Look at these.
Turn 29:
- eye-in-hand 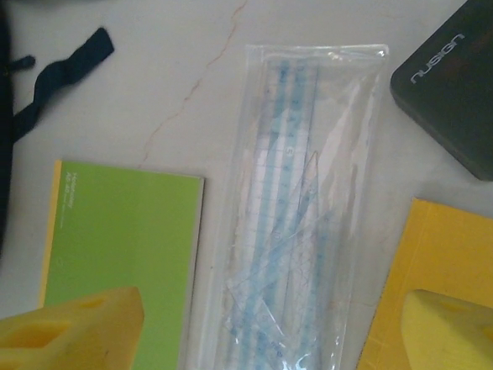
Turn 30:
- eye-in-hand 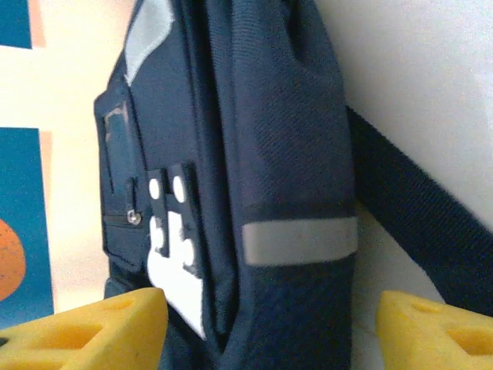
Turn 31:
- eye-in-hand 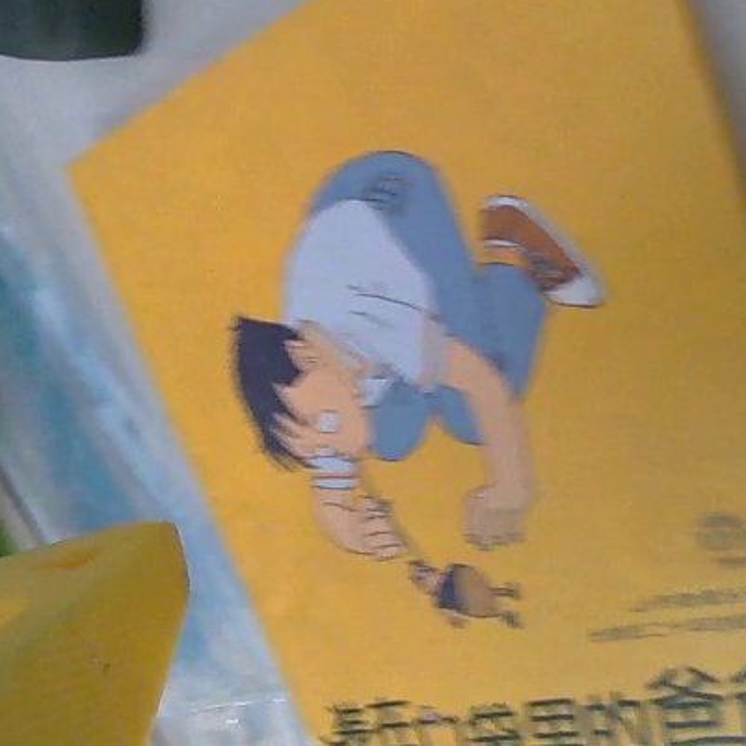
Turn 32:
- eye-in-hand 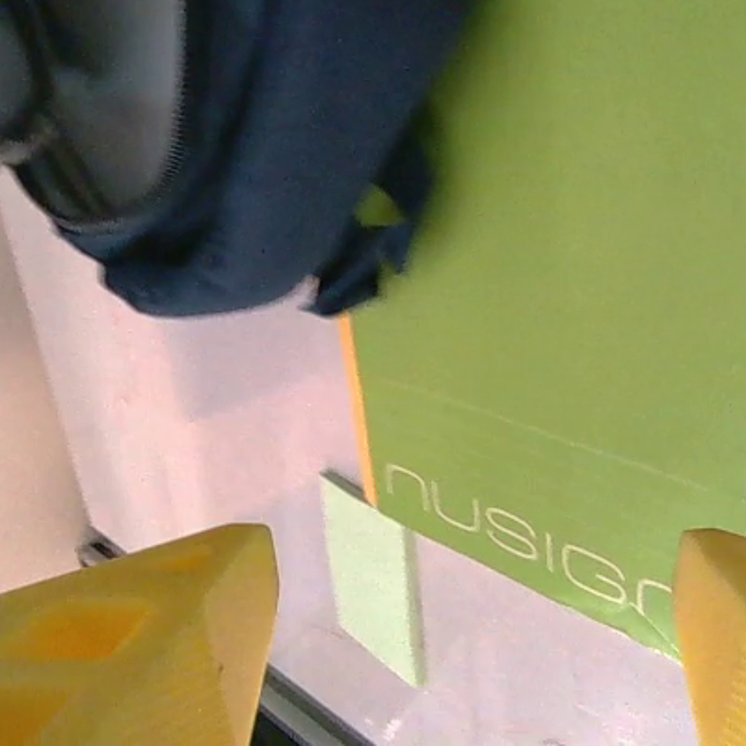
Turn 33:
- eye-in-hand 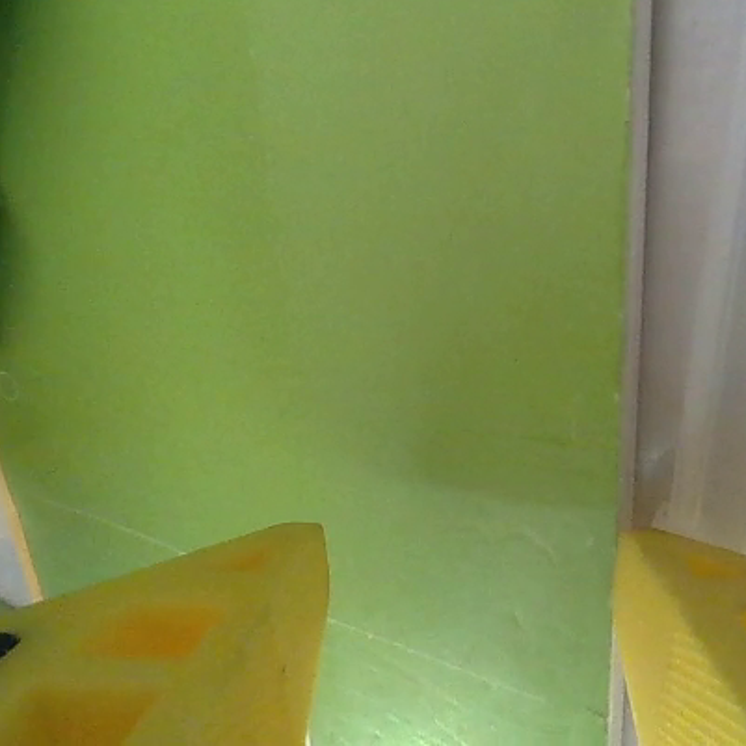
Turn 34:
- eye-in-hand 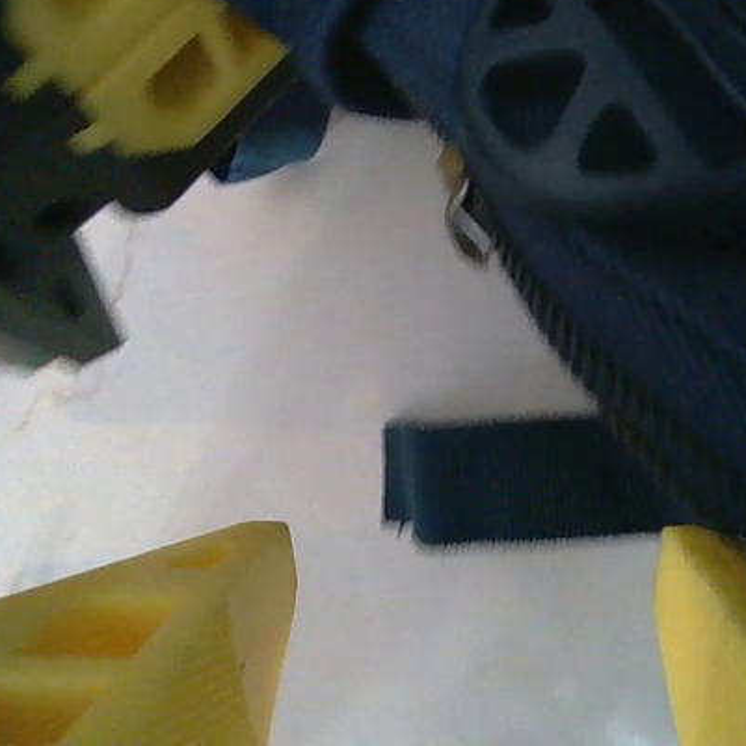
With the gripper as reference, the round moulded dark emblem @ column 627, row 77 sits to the right.
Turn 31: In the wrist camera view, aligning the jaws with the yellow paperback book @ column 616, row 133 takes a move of 22 mm right and 44 mm up.
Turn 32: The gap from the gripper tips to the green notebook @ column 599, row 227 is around 93 mm.
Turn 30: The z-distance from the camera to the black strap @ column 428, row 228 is 104 mm.
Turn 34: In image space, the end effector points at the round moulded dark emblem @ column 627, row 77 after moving up.
